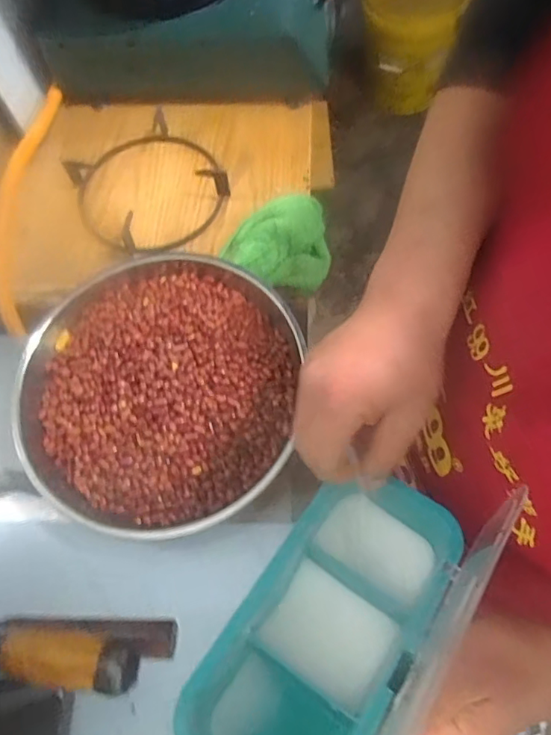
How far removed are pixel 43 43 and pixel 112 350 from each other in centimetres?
43.4

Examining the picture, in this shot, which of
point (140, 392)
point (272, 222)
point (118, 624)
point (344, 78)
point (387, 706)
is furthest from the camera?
point (344, 78)

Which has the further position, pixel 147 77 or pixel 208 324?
pixel 147 77

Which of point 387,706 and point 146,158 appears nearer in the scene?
point 387,706

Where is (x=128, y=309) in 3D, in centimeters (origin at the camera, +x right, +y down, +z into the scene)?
(-15.5, -6.3, 58.5)

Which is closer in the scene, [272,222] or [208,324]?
[208,324]

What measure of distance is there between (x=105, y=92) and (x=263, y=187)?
0.28 meters

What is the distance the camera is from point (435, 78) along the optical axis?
1716 millimetres

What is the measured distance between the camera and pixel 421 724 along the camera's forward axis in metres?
0.29

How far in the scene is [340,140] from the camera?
5.936 ft

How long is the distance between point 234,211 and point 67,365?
28.1cm

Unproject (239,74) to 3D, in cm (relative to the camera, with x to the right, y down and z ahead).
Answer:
(-5.3, -43.2, 79.1)

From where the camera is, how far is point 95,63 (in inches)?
28.22

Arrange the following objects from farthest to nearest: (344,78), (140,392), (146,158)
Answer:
(344,78) > (146,158) > (140,392)

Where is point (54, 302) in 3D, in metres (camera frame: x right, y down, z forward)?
(-0.271, -0.082, 0.680)

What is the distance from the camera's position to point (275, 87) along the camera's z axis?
33.03 inches

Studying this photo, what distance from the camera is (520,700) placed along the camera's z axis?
315 mm

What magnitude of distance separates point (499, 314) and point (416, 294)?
0.177ft

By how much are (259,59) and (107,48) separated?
0.709ft

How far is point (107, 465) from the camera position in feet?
1.72

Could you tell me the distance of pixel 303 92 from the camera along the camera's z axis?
870 millimetres

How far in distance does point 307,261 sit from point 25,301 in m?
0.34

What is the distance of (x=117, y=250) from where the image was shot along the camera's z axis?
2.225 ft
